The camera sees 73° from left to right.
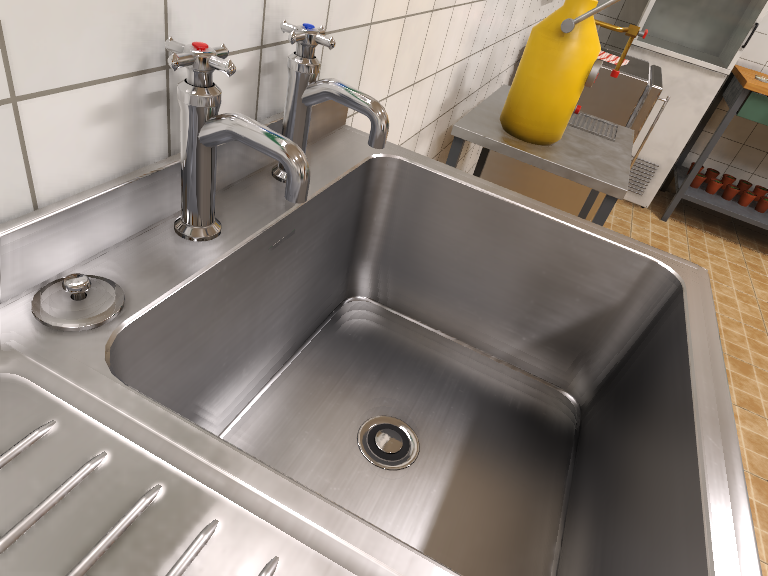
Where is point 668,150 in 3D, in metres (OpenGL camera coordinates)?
(1.696, 0.820, -3.110)

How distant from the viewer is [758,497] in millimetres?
1642

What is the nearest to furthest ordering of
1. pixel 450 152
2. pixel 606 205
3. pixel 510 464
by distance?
pixel 510 464 < pixel 606 205 < pixel 450 152

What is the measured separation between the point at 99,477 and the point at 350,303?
64.7cm

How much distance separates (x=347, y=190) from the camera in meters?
0.771

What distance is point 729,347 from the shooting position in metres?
2.286

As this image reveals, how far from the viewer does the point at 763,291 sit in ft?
9.161

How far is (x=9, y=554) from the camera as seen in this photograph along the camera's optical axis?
0.950 ft

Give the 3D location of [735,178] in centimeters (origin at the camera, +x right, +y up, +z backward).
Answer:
(225.3, 70.2, -334.4)

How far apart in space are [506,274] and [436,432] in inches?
10.88

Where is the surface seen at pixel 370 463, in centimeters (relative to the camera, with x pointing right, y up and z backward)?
(-1.8, -23.8, -70.7)

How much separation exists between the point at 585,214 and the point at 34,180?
195.9cm

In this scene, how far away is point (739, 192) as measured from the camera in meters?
3.340

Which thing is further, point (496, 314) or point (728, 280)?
point (728, 280)

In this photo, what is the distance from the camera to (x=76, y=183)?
1.478 feet

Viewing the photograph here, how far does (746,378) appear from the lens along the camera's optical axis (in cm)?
213.1

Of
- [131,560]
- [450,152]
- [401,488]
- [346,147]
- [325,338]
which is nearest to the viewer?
[131,560]

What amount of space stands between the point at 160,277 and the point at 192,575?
0.889ft

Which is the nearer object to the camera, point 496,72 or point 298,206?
point 298,206

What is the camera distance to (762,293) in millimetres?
2771

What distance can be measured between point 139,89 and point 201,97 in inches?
2.52

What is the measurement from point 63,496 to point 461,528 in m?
0.486

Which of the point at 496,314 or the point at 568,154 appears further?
the point at 568,154
